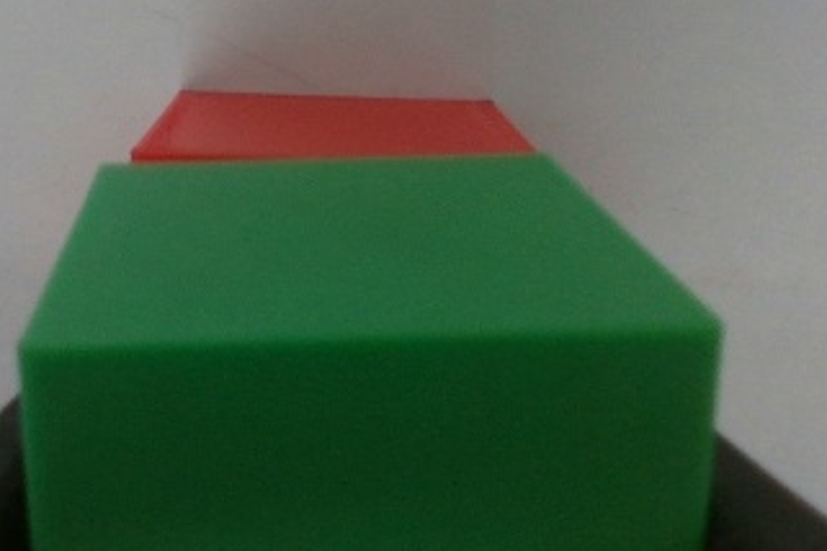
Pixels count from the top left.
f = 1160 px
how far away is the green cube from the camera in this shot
Approx. 86 millimetres.
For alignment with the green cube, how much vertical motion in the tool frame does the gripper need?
28 millimetres up.
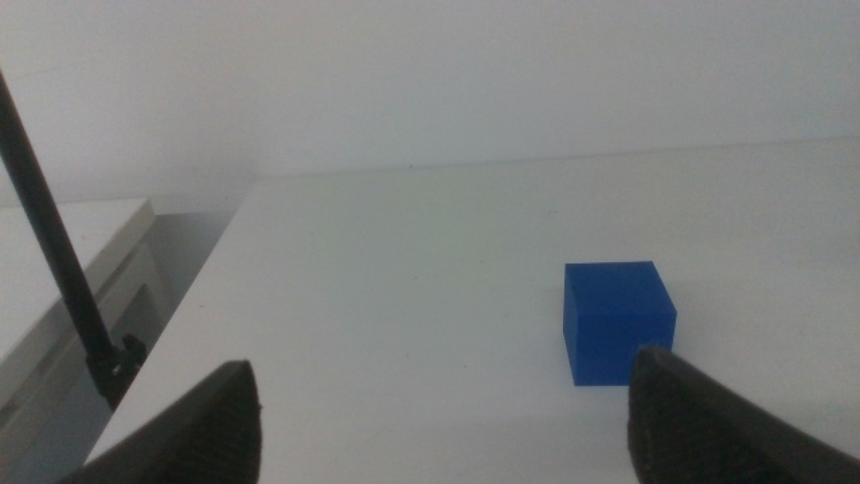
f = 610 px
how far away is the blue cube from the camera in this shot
Approx. 311 millimetres.
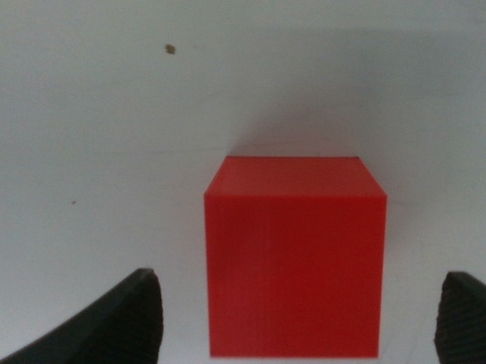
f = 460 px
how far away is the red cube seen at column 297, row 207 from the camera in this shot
Approx. 122 millimetres.
